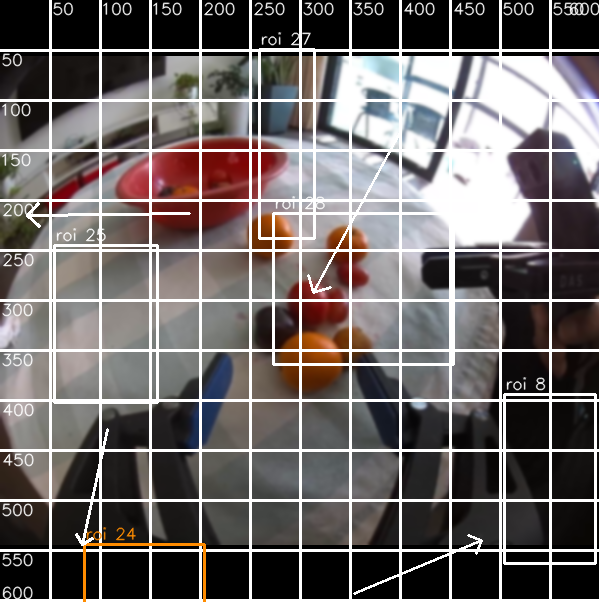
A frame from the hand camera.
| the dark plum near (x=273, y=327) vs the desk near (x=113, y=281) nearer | the dark plum |
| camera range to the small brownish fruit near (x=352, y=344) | 14.2 centimeters |
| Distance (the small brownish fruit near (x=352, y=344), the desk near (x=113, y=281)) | 21.1 centimeters |
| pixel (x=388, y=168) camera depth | 167.3 centimeters |
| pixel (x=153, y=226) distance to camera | 21.9 centimeters |
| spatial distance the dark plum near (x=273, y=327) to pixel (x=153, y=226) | 19.1 centimeters |
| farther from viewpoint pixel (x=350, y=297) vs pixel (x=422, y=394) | pixel (x=350, y=297) |
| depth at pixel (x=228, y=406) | 12.7 centimeters |
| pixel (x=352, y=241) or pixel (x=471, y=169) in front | pixel (x=352, y=241) |
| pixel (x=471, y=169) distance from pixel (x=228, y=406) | 338.4 centimeters |
